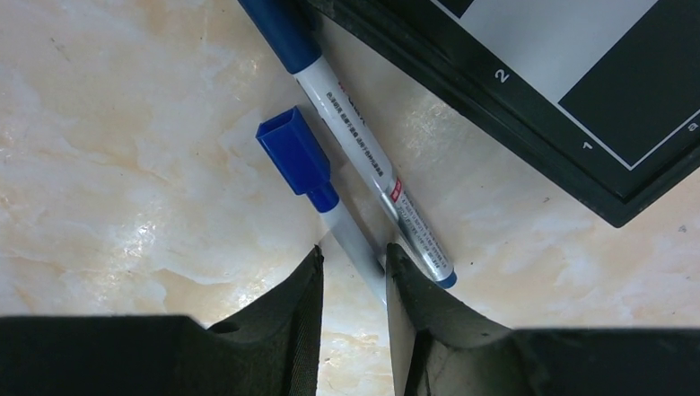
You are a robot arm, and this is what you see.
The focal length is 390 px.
> Depth ordering question: the spot at pixel (669, 275) in front of the spot at pixel (335, 94) relative to the camera?
(a) No
(b) Yes
a
> Depth estimate for the spot at pixel (240, 23), please.
(a) 49 mm
(b) 106 mm
b
> Work out how far the spot at pixel (429, 130) is from the camera's viewpoint.
(a) 126 mm
(b) 68 mm
(c) 425 mm
(d) 231 mm
a
> Estimate how far from the lens the spot at pixel (481, 133) is.
(a) 58 mm
(b) 127 mm
(c) 276 mm
b
> depth of the spot at pixel (222, 20)
(a) 105 mm
(b) 59 mm
(c) 187 mm
(d) 33 mm
a
> The spot at pixel (429, 130) from the spot at pixel (481, 133), distance?
18 mm.
